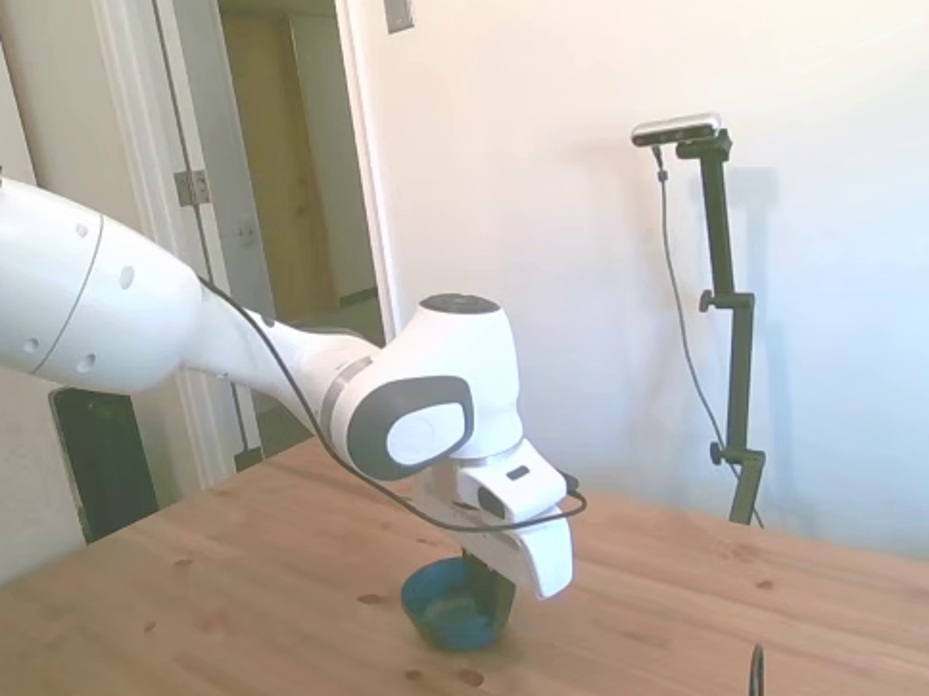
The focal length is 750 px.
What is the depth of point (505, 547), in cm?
66.5
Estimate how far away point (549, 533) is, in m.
0.630
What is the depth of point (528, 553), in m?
0.625
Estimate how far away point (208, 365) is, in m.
0.602
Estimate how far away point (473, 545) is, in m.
0.713
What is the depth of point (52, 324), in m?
0.426
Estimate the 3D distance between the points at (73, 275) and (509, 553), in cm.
42.1
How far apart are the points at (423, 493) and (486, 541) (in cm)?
10.2
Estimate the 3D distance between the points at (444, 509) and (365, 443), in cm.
19.9
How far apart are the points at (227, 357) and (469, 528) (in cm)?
27.6
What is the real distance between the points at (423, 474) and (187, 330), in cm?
33.5
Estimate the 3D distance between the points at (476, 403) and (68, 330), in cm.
31.5
